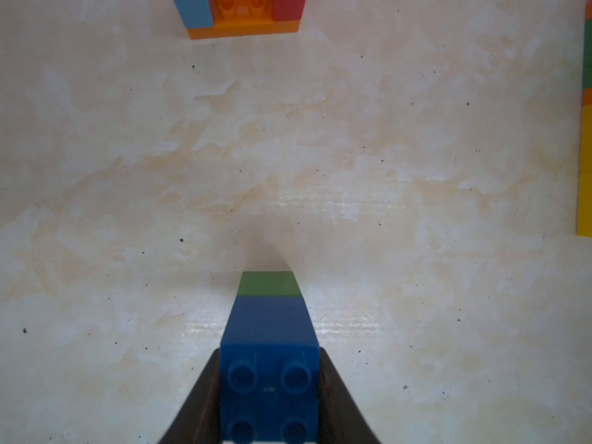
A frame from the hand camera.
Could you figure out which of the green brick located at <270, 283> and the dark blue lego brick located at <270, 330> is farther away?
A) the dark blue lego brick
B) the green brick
B
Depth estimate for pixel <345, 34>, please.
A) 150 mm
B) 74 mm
A
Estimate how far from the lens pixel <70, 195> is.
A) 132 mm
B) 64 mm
A
